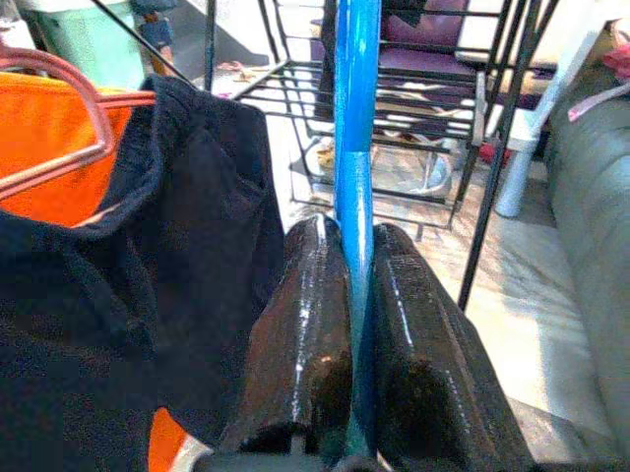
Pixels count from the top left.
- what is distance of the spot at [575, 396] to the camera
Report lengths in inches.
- Maybe 30.5 in.
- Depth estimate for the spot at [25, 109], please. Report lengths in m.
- Roughly 0.251 m.
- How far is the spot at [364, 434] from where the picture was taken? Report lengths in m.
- Estimated at 0.068 m.
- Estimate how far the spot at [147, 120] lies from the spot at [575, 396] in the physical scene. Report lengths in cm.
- Roughly 90.8 cm.
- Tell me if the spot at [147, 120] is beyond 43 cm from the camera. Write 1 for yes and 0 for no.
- 0
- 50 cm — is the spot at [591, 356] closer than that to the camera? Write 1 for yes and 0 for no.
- 0
